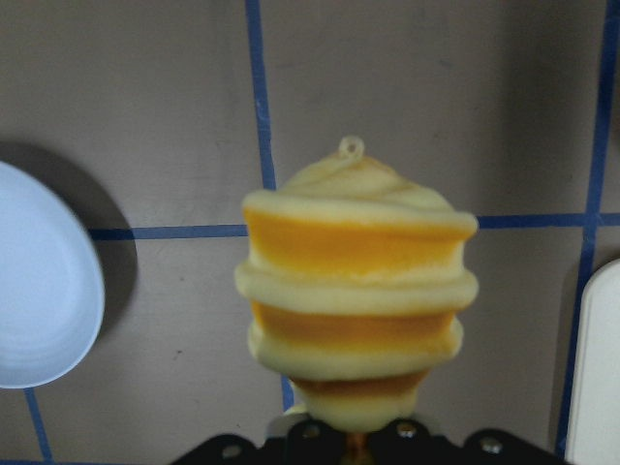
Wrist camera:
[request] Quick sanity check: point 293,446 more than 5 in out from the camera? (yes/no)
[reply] No
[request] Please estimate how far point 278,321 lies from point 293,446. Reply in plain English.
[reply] The straight-line distance between point 278,321 and point 293,446 is 1.2 in.
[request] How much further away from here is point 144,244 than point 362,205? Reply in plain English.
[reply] The distance from the camera to point 144,244 minus the distance to point 362,205 comes out to 10.6 in.
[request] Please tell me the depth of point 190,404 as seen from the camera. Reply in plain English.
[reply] The image puts point 190,404 at a depth of 16.2 in.
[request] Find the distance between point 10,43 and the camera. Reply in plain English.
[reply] The range from the camera to point 10,43 is 13.0 in.
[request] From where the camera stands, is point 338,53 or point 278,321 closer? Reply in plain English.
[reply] Of point 338,53 and point 278,321, the one in front from the camera's view is point 278,321.
